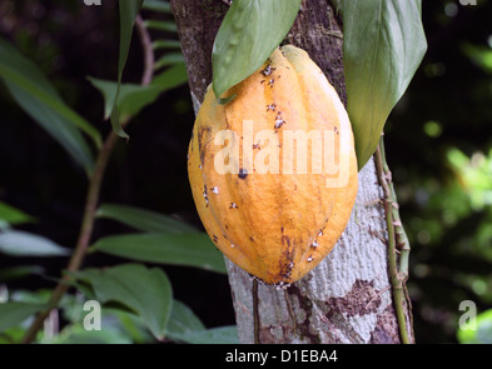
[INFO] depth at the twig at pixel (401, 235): 614 millimetres.
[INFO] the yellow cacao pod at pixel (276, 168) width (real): 105 millimetres.
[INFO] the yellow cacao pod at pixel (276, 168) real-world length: 148 millimetres.
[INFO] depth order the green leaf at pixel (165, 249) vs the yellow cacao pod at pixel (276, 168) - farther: The green leaf.
